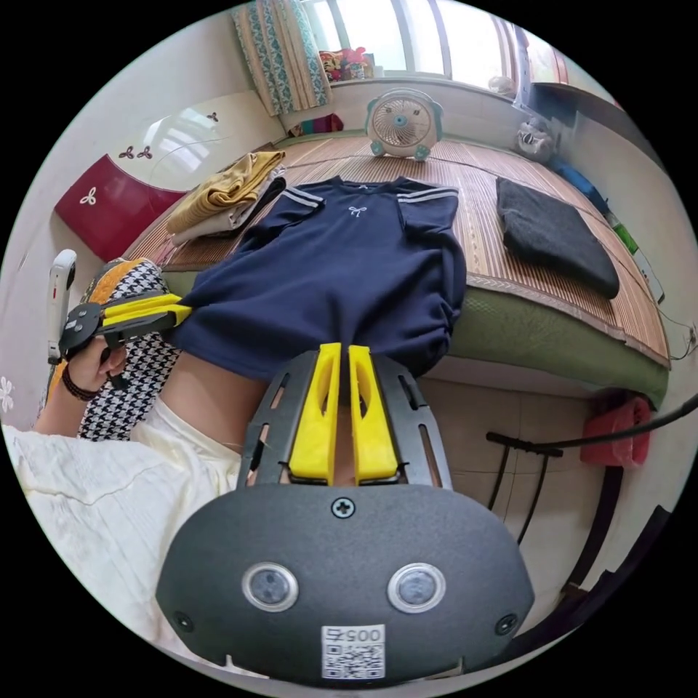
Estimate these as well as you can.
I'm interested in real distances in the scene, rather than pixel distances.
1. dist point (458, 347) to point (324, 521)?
Around 39.6 centimeters, point to point.
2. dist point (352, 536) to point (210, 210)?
Around 64.3 centimeters, point to point.
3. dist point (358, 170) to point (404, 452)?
Around 85.9 centimeters, point to point.
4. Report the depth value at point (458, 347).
36.8 centimeters or so.
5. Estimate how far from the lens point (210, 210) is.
37.0 centimeters or so.
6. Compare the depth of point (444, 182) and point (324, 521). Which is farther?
Farther: point (444, 182)
